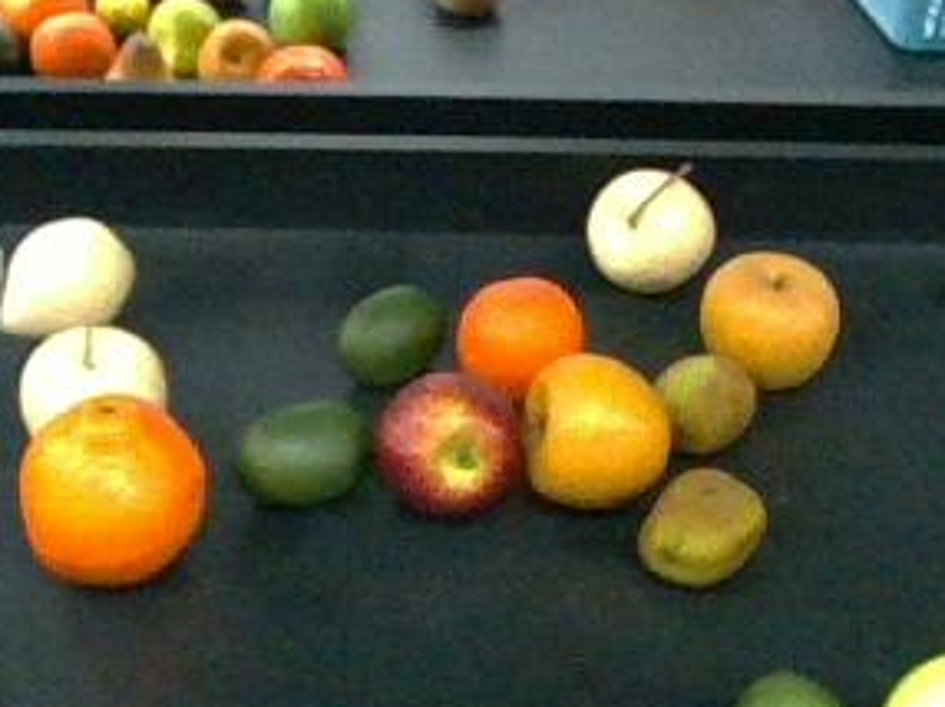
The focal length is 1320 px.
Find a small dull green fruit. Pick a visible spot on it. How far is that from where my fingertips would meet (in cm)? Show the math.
Where the fingertips would meet: pixel (503, 592), depth ≈ 10.0 cm
Small dull green fruit: pixel (705, 526), depth ≈ 68.7 cm
Forward = object depth - fingertip depth = 68.7 - 10.0 = 58.7 cm
Right of the fingertips ≈ 15.1 cm
Down from the fingertips ≈ 9.8 cm
Total distance = √(forward² + right² + down²) = √(58.7² + 15.1² + 9.8²) = 61.4 cm
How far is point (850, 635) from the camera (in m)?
0.667
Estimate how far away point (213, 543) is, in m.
0.728
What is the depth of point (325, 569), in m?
0.710
